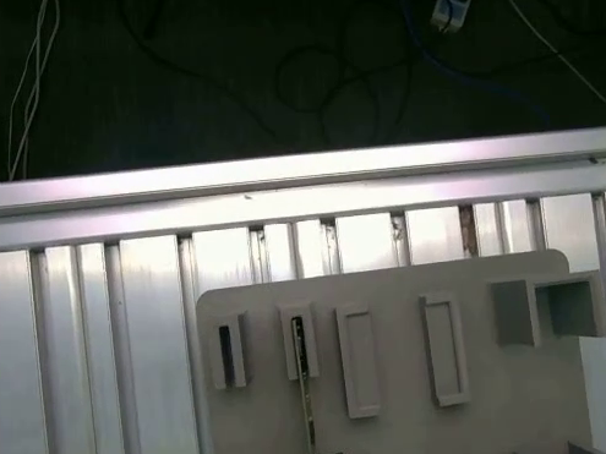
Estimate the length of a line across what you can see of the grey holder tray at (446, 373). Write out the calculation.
Actual size ~ 20.6 cm
Edges: (213, 437), (584, 393)
Size in pixels = sqrt((584 - 213)**2 + (437 - 393)**2) = 374 px
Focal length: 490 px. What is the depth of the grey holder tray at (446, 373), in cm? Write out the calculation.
Depth = focal length * actual size / size in pixels = 490 * 20.6 / 374 = 27.0 cm
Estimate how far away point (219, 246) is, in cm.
26.9
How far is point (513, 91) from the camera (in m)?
1.141
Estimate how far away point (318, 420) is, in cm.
26.0
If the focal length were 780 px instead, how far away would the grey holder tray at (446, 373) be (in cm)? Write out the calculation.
Depth = focal length * actual size / size in pixels = 780 * 20.6 / 374 = 43.0 cm
